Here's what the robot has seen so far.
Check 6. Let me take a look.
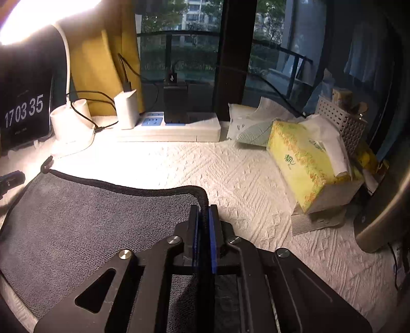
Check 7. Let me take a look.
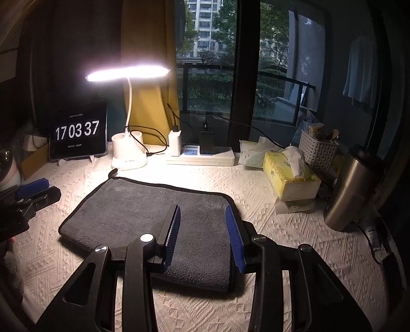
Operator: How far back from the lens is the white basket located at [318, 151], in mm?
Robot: Around 333 mm.
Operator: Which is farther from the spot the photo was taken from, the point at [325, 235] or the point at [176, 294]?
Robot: The point at [325, 235].
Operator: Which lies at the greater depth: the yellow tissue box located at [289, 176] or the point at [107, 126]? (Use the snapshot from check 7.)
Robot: The point at [107, 126].
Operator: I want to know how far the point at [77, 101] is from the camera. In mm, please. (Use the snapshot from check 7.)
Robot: Around 392 mm.
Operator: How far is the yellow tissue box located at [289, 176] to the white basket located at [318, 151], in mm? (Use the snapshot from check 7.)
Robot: Around 171 mm.
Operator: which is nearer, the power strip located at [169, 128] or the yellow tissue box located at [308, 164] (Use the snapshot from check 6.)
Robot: The yellow tissue box.
